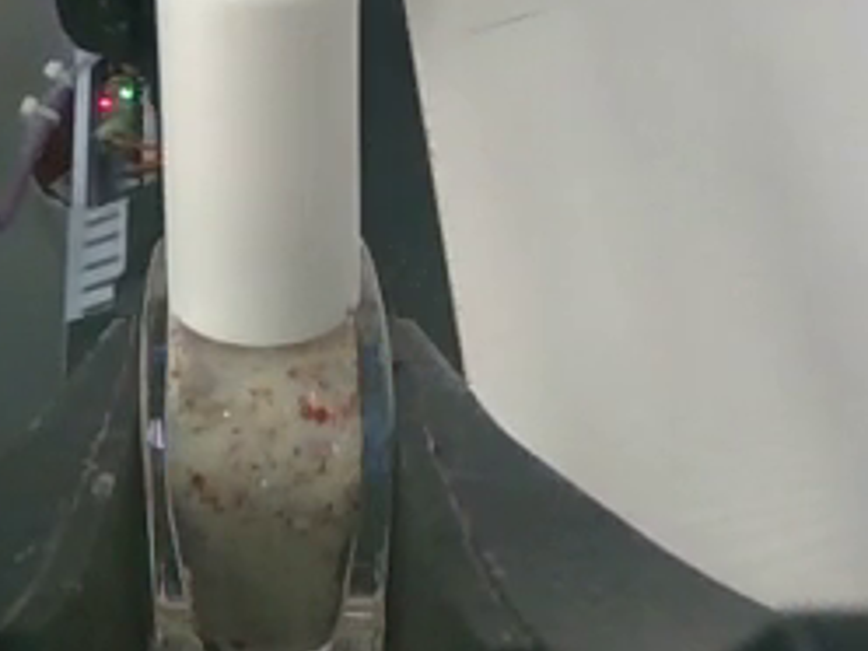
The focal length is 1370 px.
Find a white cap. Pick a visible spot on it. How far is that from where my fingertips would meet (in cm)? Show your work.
Where the fingertips would meet: at (271, 354), depth ≈ 14.9 cm
White cap: at (253, 1), depth ≈ 9.8 cm
Forward = object depth − fingertip depth = 9.8 − 14.9 = -5.1 cm
Right of the fingertips ≈ -0.1 cm
Down from the fingertips ≈ -3.1 cm
Distance = √(forward² + right² + down²) = √((-5.1)² + (-0.1)² + (-3.1)²) = 6.0 cm
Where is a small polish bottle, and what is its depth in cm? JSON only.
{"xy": [267, 411], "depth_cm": 10.9}
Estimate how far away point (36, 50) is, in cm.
69.3
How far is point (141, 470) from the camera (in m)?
0.11
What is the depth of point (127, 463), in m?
0.11
